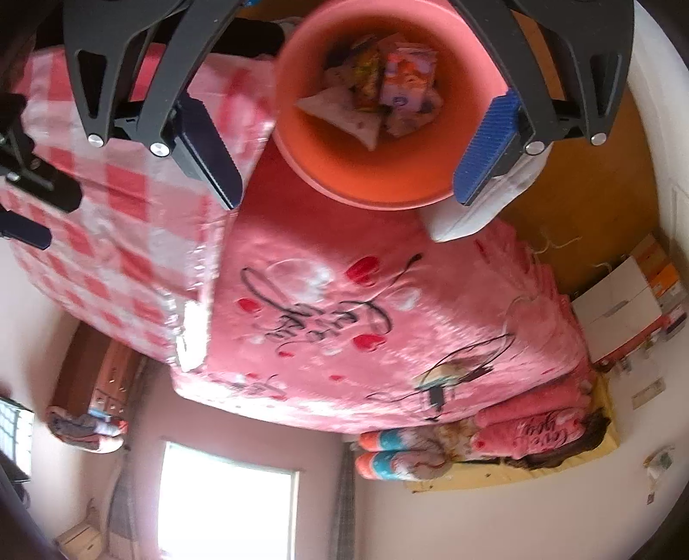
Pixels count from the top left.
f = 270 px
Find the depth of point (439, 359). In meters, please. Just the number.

0.646

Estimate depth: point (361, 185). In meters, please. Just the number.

0.270

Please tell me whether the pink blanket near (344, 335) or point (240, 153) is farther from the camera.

pink blanket near (344, 335)

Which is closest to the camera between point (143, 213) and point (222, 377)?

point (143, 213)

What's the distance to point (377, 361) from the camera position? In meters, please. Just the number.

0.662

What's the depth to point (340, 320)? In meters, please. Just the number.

0.497

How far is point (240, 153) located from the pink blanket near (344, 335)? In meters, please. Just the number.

0.447

